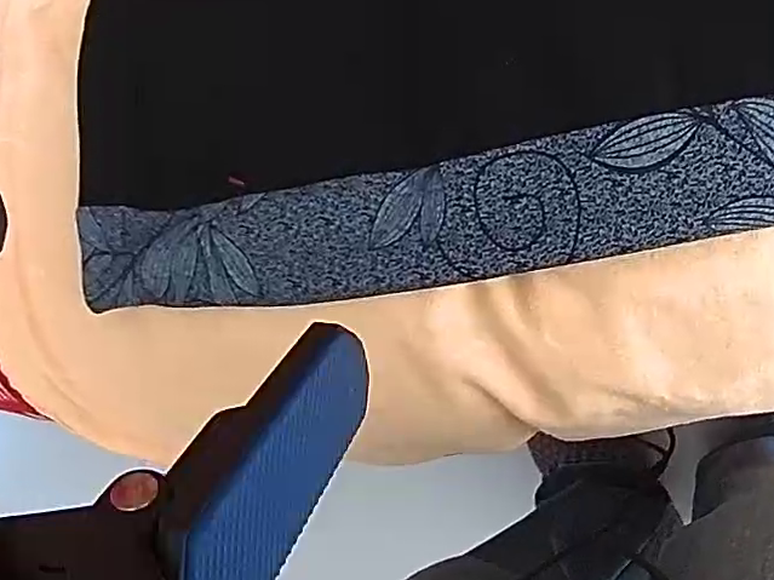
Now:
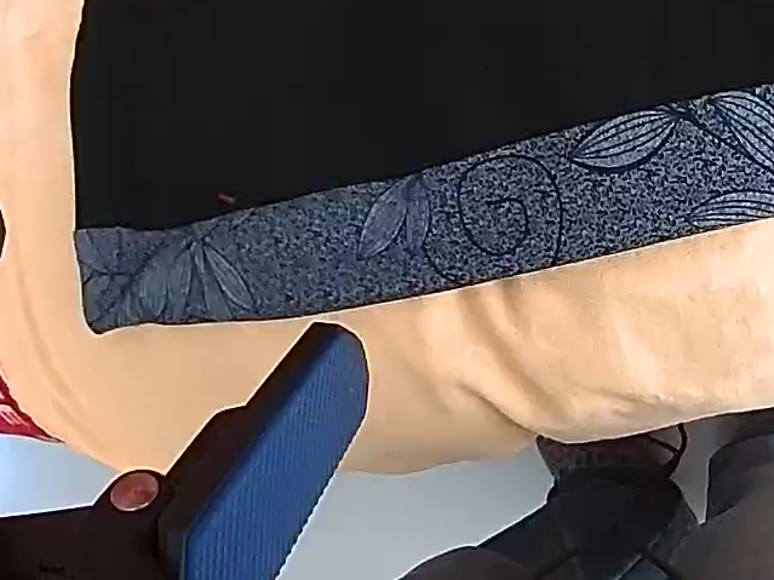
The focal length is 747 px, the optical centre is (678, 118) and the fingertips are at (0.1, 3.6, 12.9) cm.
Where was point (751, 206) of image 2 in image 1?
[769, 212]
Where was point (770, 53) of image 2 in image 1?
out of view
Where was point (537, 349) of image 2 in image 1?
[546, 345]
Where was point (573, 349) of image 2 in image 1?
[582, 347]
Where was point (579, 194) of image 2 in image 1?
[598, 193]
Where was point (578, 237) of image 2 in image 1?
[594, 236]
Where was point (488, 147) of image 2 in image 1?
[508, 142]
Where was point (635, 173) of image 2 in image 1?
[655, 175]
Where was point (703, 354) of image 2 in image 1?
[711, 356]
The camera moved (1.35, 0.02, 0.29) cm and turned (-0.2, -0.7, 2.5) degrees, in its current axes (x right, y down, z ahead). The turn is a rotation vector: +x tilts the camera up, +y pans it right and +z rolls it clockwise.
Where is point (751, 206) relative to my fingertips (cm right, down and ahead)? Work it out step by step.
Same point in image 1: (769, 212)
Lens distortion: small
With the camera's turn undone = (769, 212) rotated by (0.2, 0.7, -2.5) degrees = (782, 205)
Disparity in x = 782 - 751 = 31 px
Pixels from centre = 782 - 678 = 104 px
Depth = (focal length * move right - pixels from centre * move ahead) / disparity = (747 * 1.35 - 104 * 0.29) / 31 = (1008.45 - 30.16) / 31 = 978.29 / 31 = 31.6 cm
Right of the camera = (x - centre x) * depth / focal length = (751 - 678) * 31.6 / 747 = 3.1 cm
Down from the camera = (y - centre y) * depth / focal length = (206 - 118) * 31.6 / 747 = 3.7 cm
From the fingertips = (right, down, depth) - fingertips = (3.1, 3.7, 31.6) - (0.1, 3.6, 12.9) = (3.0, 0.1, 18.7) cm
Would the fingertips close on that exact spot? no
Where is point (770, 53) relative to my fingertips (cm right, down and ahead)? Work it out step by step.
Same point in image 1: out of view, so can't triangulate
Depth: about 31.4 cm
Right of the camera = (x - centre x) * depth / focal length = (770 - 678) * 31.4 / 747 = 3.9 cm
Down from the camera = (y - centre y) * depth / focal length = (53 - 118) * 31.4 / 747 = -2.7 cm
From the fingertips = (right, down, depth) - fingertips = (3.9, -2.7, 31.4) - (0.1, 3.6, 12.9) = (3.8, -6.3, 18.5) cm
Would the fingertips close on that exact spot? no
